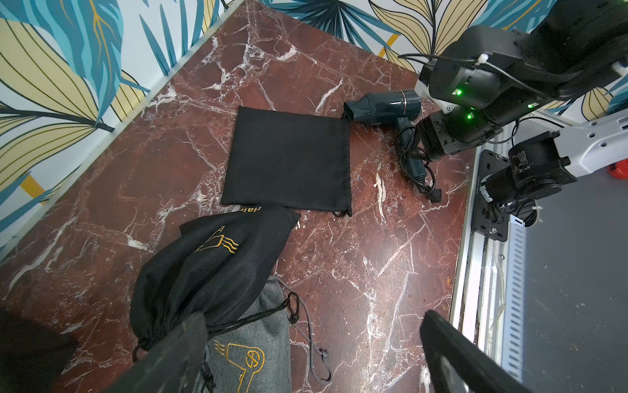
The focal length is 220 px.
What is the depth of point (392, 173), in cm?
48.2
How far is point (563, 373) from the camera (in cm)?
37.9
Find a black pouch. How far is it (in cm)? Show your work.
Pixel: (288, 157)
Edges: (230, 155), (349, 166)
Apparent size = sqrt((349 - 230)**2 + (166 - 155)**2) = 120 px
Real size ~ 24.8 cm
Distance = focal length * real size / apparent size = 220 * 24.8 / 120 = 45.5 cm
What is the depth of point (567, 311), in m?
0.418
